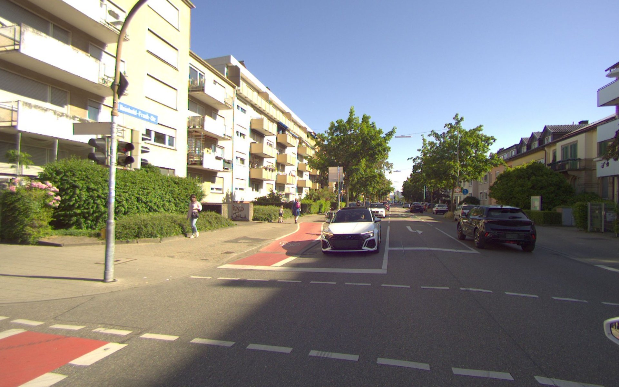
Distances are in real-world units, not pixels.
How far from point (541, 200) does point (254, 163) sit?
90.7 ft

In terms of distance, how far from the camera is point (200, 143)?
26.8m

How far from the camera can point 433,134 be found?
35884mm

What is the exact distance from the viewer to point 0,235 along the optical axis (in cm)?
1058

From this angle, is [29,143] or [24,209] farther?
[29,143]

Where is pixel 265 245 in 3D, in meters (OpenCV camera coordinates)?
(-1.68, 1.75, 11.53)

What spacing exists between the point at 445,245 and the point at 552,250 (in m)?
3.65

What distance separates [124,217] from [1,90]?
24.4ft

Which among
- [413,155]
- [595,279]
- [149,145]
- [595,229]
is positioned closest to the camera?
[595,279]

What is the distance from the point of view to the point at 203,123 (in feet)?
79.7

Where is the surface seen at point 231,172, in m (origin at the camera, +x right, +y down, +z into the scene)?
(-8.01, -2.23, 31.77)

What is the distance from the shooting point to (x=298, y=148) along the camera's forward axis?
53810 mm

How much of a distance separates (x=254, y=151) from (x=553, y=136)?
34.9 m

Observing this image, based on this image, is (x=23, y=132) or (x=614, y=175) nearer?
(x=23, y=132)

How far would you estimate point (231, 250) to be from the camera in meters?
9.84

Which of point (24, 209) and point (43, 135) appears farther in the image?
point (43, 135)

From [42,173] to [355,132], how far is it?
2304cm

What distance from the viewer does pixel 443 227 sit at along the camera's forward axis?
718 inches

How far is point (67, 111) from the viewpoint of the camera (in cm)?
1353

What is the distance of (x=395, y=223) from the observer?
20262 millimetres

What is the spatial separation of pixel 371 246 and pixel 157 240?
7.63m

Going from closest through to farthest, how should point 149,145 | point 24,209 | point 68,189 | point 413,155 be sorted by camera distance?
point 24,209
point 68,189
point 149,145
point 413,155

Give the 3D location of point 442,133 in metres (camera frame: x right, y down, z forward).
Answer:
(14.48, -6.69, 35.13)
